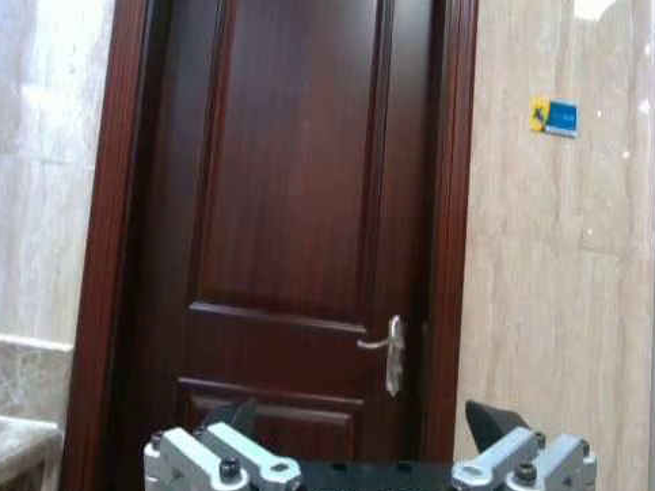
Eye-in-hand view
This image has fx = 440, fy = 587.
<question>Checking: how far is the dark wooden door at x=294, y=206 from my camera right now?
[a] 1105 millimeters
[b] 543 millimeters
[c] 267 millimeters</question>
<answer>a</answer>
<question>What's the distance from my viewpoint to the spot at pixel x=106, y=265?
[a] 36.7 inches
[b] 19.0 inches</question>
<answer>a</answer>
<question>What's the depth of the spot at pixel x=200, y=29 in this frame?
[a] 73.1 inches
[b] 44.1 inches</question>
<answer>b</answer>
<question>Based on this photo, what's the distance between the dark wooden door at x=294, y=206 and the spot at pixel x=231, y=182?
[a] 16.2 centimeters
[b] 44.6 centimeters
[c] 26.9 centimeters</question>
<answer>a</answer>
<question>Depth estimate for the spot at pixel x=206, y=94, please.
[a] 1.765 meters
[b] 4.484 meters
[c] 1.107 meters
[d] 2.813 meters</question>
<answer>c</answer>
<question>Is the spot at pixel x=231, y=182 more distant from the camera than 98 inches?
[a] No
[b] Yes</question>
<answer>a</answer>
